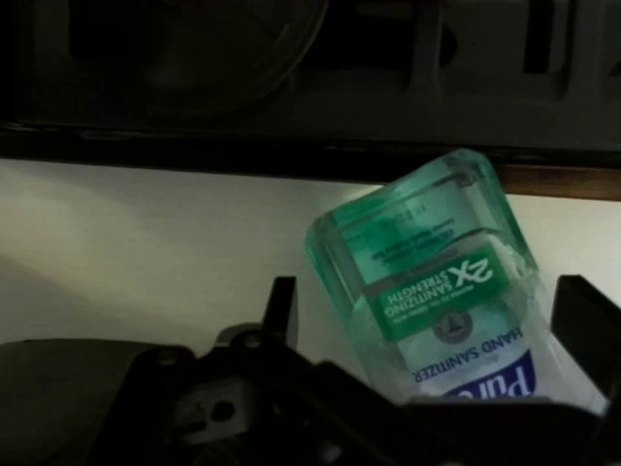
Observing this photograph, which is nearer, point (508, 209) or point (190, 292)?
point (508, 209)

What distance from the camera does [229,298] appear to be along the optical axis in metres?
0.22

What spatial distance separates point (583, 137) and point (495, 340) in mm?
73

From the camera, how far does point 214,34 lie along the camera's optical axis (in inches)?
6.59

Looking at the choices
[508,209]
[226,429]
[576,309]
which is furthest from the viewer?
[508,209]

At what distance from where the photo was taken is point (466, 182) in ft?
0.50

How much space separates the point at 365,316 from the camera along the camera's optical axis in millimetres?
152

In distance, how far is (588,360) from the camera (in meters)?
0.13

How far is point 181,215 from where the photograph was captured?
21.8cm

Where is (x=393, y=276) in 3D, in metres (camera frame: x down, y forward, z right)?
(0.014, 0.149, 0.026)

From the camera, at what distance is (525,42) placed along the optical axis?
0.16 m

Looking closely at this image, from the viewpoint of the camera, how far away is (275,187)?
0.683 ft

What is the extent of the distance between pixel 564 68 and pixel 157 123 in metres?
0.14

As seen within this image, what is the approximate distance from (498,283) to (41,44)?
0.19 metres

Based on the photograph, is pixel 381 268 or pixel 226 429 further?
pixel 381 268

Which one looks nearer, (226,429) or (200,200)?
(226,429)

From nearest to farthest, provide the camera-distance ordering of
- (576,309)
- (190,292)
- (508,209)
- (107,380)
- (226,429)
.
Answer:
(226,429), (576,309), (508,209), (107,380), (190,292)

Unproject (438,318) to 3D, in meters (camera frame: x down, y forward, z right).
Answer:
(0.027, 0.146, 0.040)

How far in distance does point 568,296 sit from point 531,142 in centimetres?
5.2

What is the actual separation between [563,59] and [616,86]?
19 mm

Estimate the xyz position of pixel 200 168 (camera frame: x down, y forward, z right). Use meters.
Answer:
(-0.028, 0.212, -0.048)

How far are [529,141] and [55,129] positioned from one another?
0.18 meters

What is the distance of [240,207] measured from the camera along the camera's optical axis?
21.2 cm
